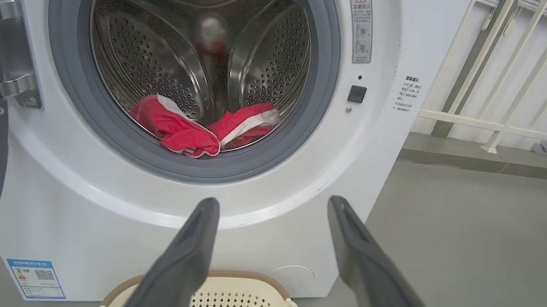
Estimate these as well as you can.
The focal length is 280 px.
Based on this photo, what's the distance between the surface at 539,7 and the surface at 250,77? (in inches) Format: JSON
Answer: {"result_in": 54.9}
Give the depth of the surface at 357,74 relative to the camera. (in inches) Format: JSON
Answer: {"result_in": 14.8}
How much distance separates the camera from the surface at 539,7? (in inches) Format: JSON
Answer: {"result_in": 46.9}
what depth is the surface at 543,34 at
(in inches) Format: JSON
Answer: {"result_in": 50.8}
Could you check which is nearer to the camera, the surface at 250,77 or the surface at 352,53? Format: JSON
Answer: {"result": "surface at 352,53"}
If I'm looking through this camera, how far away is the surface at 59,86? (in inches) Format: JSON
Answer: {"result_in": 12.6}
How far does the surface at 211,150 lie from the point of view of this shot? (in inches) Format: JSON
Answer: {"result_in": 17.8}
